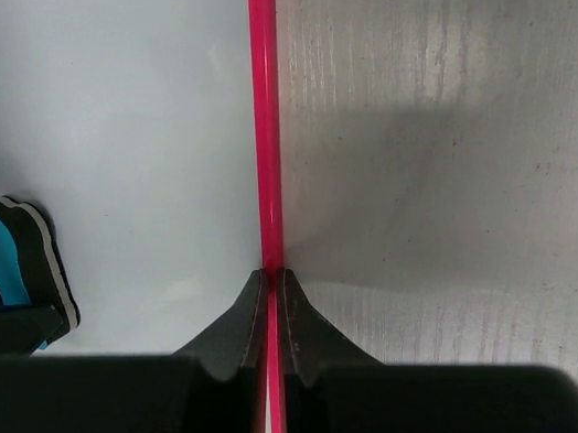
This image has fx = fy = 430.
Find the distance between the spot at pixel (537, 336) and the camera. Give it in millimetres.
It's 121 millimetres away.
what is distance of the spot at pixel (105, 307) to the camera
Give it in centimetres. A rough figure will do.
The depth is 21 centimetres.
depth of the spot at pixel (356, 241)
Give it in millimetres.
Around 135 millimetres.
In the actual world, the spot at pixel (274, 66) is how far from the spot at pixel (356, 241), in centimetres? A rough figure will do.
Looks like 6 centimetres.
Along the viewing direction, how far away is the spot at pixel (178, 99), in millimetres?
Roughly 145 millimetres.
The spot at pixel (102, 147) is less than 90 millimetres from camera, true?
No
